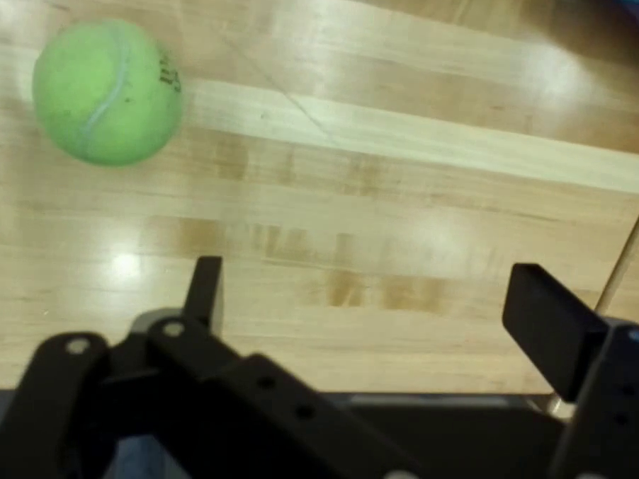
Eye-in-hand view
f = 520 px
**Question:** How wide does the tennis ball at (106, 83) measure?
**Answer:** 2.4 in

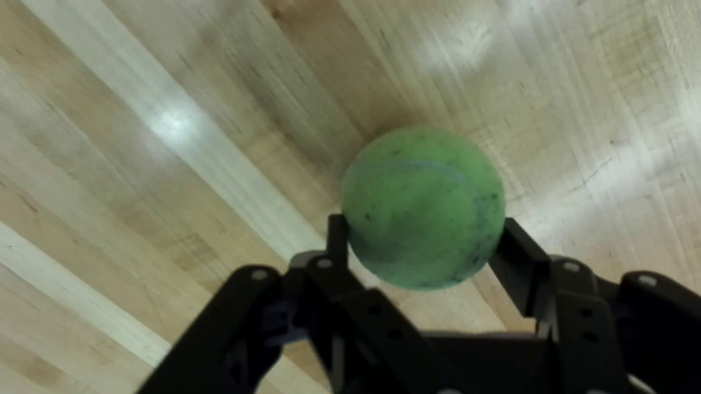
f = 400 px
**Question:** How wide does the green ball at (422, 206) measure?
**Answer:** 2.4 in

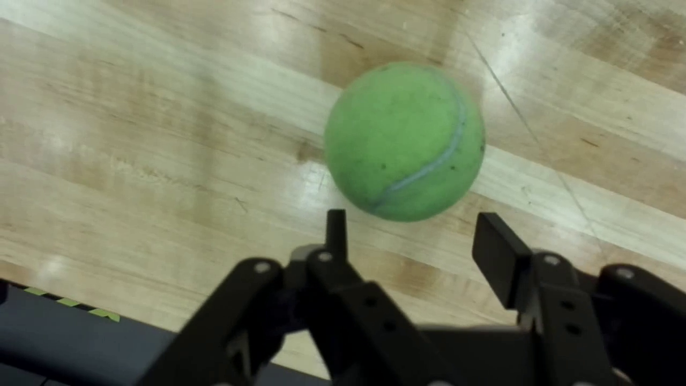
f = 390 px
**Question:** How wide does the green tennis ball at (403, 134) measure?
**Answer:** 2.4 in

